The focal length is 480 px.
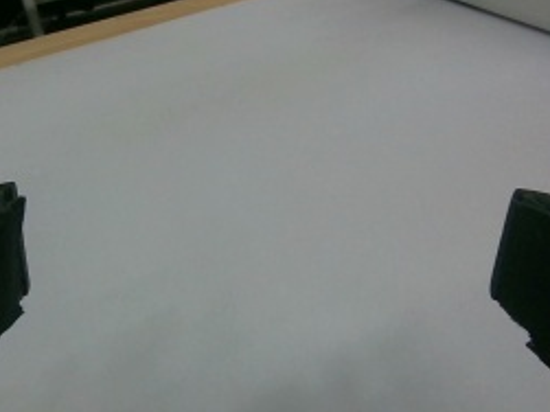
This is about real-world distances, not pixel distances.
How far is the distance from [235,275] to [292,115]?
0.135m

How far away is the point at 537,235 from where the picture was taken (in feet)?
0.281

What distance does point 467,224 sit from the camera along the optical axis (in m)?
0.243

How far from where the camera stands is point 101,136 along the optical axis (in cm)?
29.2

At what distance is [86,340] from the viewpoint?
0.187 metres

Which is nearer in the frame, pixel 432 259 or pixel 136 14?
pixel 432 259

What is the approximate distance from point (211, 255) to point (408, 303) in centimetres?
8.8

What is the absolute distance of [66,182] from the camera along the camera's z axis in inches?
10.16

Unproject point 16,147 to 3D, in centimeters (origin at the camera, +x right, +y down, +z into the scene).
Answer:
(-16.3, -3.6, 28.2)

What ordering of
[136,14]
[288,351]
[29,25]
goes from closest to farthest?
[288,351], [136,14], [29,25]

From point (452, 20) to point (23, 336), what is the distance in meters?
0.406

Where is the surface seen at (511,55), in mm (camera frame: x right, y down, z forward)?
(174, -112, 373)

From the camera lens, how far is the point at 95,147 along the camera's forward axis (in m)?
0.283

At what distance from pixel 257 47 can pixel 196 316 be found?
0.843 feet

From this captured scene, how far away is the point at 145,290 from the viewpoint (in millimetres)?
207

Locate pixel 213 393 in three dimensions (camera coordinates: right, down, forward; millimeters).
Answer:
(-23, 69, 175)

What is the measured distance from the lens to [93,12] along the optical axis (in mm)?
1901

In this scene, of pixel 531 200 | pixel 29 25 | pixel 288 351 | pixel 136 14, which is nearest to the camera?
pixel 531 200

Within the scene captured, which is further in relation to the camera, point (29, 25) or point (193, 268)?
point (29, 25)

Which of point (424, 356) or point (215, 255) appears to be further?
point (215, 255)

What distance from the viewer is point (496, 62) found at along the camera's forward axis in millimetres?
365

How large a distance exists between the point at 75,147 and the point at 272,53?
17.7 centimetres

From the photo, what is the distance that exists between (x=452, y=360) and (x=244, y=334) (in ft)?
0.258
